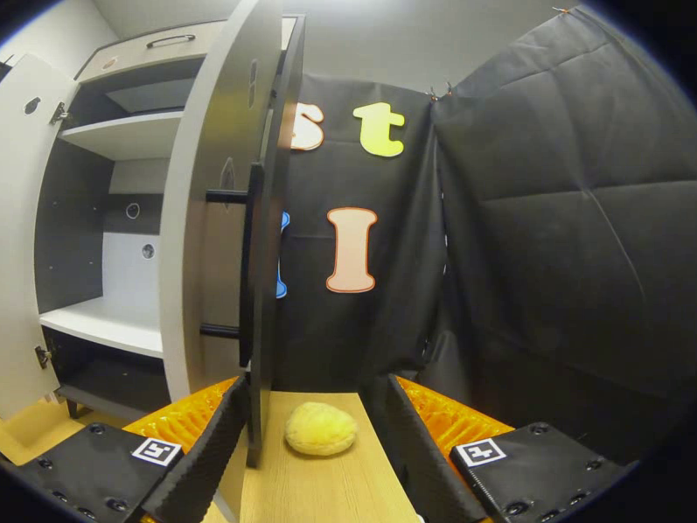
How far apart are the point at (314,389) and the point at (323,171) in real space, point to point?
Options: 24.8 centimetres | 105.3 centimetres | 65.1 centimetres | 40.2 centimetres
40.2 centimetres
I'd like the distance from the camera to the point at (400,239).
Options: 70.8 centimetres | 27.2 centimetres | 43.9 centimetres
43.9 centimetres
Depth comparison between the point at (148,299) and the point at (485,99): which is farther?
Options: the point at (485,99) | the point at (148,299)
the point at (485,99)
